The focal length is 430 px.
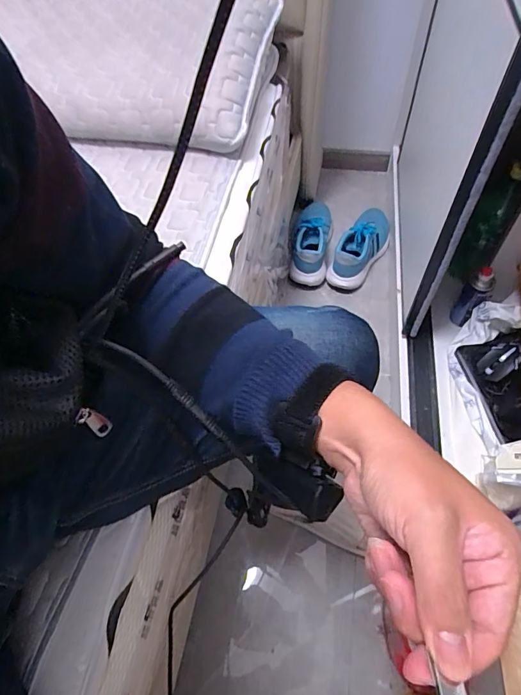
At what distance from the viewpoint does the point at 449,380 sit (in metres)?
0.919

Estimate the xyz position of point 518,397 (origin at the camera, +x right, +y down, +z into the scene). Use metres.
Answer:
(0.484, 0.093, 0.809)

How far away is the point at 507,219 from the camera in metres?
0.865

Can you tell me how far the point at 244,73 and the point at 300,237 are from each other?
504mm

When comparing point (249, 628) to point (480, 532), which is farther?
point (249, 628)

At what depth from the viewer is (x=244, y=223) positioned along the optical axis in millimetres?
701

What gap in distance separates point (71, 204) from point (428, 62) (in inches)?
50.14

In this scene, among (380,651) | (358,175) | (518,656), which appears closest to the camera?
(518,656)

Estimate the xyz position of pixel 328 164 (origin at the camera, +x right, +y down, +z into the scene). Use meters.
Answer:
(0.231, -0.627, 1.471)

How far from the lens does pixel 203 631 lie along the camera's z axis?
0.799 meters

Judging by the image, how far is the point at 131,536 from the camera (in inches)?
17.82

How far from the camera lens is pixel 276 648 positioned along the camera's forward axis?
788 millimetres

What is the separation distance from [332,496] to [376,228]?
105.7 cm

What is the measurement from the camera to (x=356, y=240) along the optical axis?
1215 millimetres

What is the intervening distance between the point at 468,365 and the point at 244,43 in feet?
2.519

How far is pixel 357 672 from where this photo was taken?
0.760 m

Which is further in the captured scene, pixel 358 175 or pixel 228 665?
pixel 358 175

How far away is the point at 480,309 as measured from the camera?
89.1 centimetres

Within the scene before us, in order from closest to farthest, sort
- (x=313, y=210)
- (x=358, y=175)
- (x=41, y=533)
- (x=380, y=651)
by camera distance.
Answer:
(x=41, y=533), (x=380, y=651), (x=313, y=210), (x=358, y=175)

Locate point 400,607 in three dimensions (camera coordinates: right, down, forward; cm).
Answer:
(7.2, 13.3, 22.1)

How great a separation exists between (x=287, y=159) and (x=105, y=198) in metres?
0.824

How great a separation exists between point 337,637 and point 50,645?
573mm

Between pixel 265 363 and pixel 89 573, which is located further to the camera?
pixel 89 573
